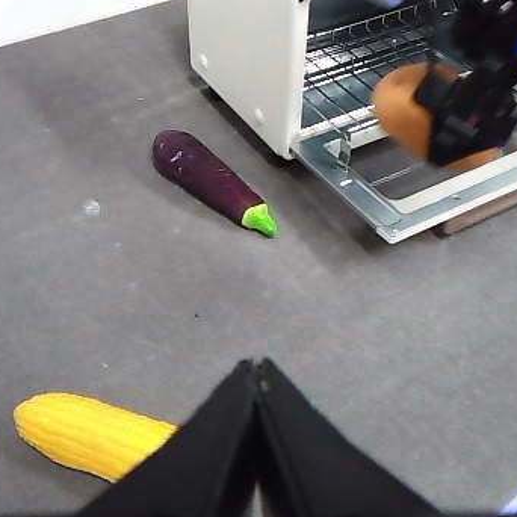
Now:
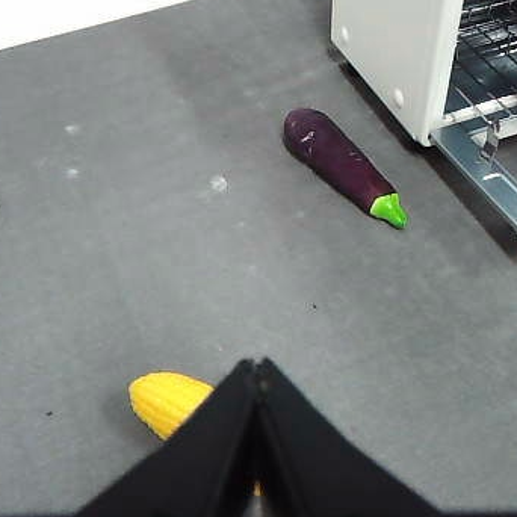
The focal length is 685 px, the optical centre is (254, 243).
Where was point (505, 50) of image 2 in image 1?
[351, 71]
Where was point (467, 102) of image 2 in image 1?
[321, 117]
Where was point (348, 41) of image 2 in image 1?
[207, 67]
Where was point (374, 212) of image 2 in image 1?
[245, 223]
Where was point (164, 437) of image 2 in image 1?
[54, 457]
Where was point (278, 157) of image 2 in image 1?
[149, 179]
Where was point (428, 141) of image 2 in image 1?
[289, 154]
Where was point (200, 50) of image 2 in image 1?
[62, 81]
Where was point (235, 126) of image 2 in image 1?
[103, 151]
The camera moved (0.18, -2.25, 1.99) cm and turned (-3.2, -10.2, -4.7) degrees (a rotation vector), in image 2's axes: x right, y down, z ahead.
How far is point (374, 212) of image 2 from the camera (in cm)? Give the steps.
In image 1: (245, 223)
Lens distortion: small
With the camera's turn undone = (245, 223) rotated by (3.2, 10.2, 4.7) degrees = (371, 188)
Parallax in y = 188 - 212 = -24 px
Pixels from centre = 188 - 243 = -55 px
Depth = (focal length * move down - pixels from centre * move ahead) / parallax = (685 * (-2.25) - (-55) * 1.99) / (-24) = (-1541.25 - (-109.45)) / (-24) = -1431.8 / (-24) = 59.7 cm
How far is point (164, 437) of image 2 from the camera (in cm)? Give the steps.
In image 1: (54, 457)
Lens distortion: small
With the camera's turn undone = (54, 457) rotated by (3.2, 10.2, 4.7) degrees = (169, 397)
Parallax in y = 397 - 437 = -40 px
Pixels from centre = 397 - 243 = 154 px
Depth = (focal length * move down - pixels from centre * move ahead) / parallax = (685 * (-2.25) - 154 * 1.99) / (-40) = (-1541.25 - 306.46) / (-40) = -1847.71 / (-40) = 46.2 cm
